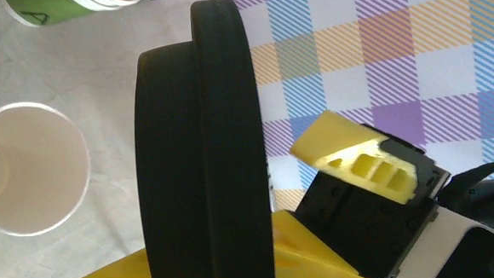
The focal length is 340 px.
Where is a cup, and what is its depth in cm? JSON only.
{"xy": [21, 165], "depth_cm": 28.7}
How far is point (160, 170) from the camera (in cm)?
6.4
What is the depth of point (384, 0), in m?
0.623
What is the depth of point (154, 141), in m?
0.065
